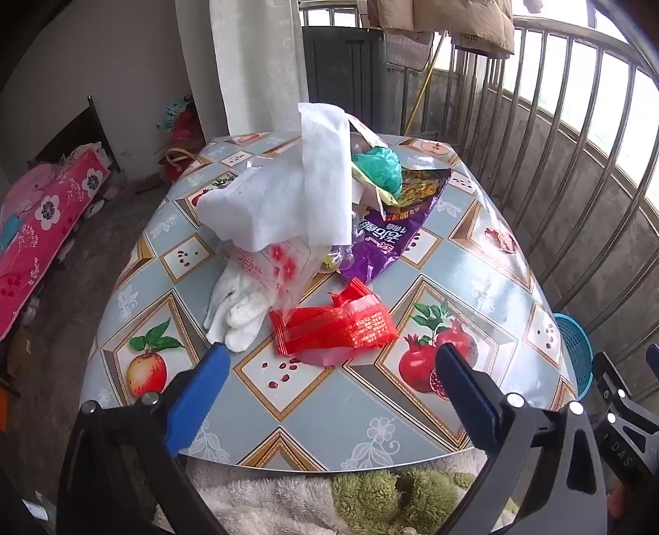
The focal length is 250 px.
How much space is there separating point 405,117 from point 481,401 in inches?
72.39

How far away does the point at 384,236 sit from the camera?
28.4 cm

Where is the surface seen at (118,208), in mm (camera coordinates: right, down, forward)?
(-1680, -537, 1450)

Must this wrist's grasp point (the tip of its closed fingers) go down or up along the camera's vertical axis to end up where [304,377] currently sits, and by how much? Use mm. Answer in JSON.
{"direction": "down", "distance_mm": 53}

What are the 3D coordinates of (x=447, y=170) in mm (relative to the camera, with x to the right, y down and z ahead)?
(160, -143, 296)

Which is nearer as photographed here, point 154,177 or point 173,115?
point 173,115

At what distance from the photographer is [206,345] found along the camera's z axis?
228 mm

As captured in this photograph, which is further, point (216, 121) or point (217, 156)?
point (216, 121)

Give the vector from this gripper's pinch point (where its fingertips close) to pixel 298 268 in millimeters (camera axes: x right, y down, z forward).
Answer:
(-25, -41, 78)

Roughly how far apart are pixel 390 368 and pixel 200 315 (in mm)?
204

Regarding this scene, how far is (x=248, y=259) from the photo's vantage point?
0.835 ft

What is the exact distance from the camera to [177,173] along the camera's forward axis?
3.785ft

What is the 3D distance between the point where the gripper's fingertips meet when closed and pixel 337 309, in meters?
0.080

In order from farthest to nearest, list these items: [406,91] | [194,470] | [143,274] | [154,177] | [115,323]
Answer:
[154,177] > [406,91] > [143,274] > [115,323] > [194,470]

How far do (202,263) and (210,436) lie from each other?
0.211 metres

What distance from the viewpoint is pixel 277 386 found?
20.2cm

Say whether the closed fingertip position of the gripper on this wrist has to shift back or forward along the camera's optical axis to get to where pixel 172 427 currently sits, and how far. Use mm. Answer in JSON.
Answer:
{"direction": "back", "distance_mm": 76}

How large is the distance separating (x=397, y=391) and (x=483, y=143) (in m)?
1.509

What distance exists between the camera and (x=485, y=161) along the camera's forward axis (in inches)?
44.55

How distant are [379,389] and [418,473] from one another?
0.271 ft

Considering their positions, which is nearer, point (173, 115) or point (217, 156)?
point (217, 156)

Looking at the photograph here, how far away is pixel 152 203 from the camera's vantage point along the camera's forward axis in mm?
1387

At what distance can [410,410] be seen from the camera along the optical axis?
0.597 feet

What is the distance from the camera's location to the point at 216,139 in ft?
2.020

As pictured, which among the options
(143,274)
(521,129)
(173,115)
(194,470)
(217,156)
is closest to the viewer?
(194,470)

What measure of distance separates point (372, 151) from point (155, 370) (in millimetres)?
331

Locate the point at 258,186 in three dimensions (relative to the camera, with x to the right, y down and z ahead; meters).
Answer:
(-0.059, -0.074, 0.194)
